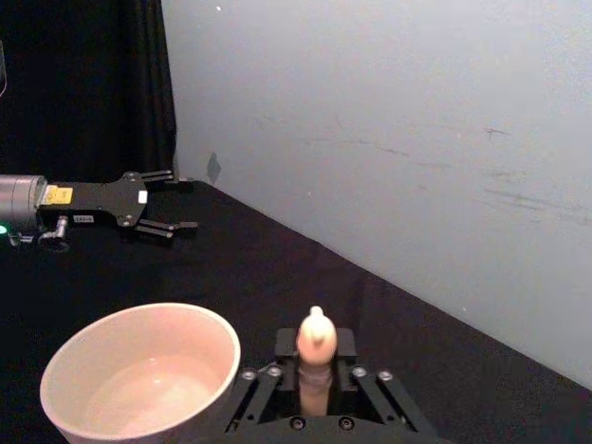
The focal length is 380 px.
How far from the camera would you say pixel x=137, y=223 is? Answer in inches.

Approx. 14.6 in

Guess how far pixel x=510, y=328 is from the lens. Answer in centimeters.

Approx. 40.3 cm

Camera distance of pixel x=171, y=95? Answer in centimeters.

Approx. 96.1 cm

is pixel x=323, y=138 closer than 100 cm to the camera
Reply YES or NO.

YES

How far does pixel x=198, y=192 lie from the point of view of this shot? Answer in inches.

Approx. 33.4 in

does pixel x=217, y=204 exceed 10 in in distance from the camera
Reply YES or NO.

YES

